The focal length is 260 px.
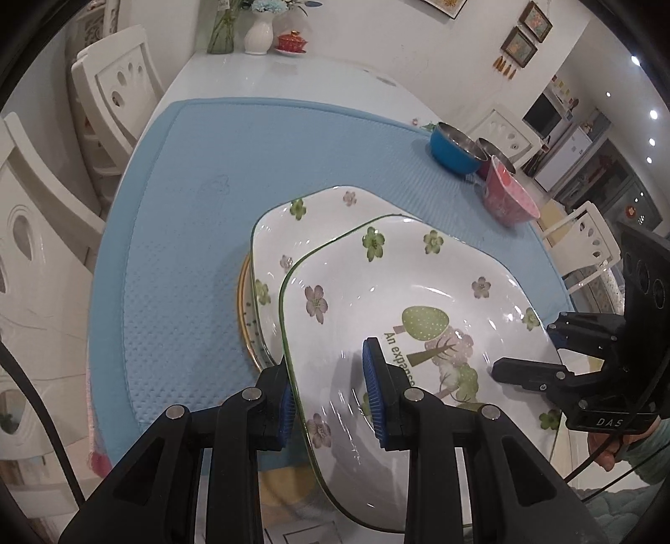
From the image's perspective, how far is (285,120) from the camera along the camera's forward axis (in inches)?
13.06

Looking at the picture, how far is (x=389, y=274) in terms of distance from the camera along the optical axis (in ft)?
0.507

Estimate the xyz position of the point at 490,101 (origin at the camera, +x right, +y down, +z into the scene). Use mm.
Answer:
(904, -1018, 995)

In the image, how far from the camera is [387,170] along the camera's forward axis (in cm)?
33.7

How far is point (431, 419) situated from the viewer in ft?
0.202

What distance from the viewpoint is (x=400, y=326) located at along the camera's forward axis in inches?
5.76

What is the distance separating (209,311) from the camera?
17.1 cm

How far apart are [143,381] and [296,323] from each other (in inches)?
5.00

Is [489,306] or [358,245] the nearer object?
[358,245]

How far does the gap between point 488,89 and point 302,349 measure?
63.02 inches

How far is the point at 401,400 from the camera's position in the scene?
0.239 feet

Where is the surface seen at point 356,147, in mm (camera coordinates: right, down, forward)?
(35, -194, 345)

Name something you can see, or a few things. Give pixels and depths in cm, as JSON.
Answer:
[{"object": "blue mat", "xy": [201, 218], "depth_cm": 20.8}, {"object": "matching plate", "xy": [272, 227], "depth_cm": 16.3}]

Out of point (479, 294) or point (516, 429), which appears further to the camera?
point (479, 294)

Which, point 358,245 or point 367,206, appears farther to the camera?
point 367,206

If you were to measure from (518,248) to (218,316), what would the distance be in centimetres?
47.3

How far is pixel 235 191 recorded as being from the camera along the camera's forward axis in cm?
23.4

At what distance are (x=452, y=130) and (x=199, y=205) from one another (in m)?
0.478
